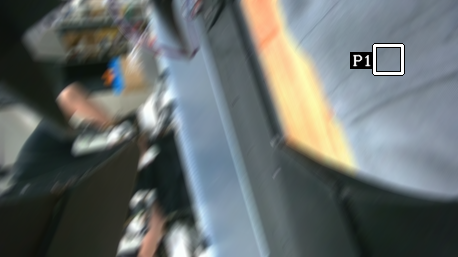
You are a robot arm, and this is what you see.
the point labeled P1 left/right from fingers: Right: 10.1 cm
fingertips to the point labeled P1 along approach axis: 3.2 cm
